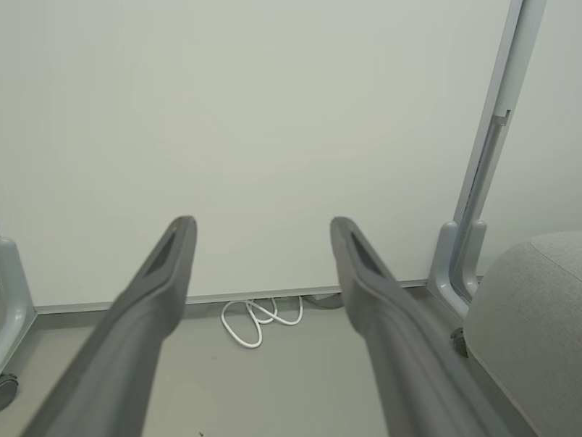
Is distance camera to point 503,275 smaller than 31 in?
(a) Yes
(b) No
(a) Yes
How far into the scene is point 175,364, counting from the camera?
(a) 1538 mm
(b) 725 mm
(b) 725 mm
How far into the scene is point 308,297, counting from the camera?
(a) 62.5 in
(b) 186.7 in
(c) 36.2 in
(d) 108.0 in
(c) 36.2 in
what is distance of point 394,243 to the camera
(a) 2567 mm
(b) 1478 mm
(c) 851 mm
(c) 851 mm
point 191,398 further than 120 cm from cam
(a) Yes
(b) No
(b) No
